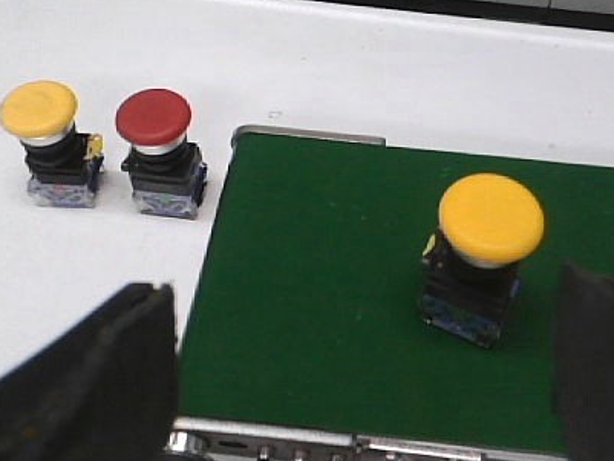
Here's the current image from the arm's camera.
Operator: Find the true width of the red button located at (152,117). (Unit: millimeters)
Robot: 37
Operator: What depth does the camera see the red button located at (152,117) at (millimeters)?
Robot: 386
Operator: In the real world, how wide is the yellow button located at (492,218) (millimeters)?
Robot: 37
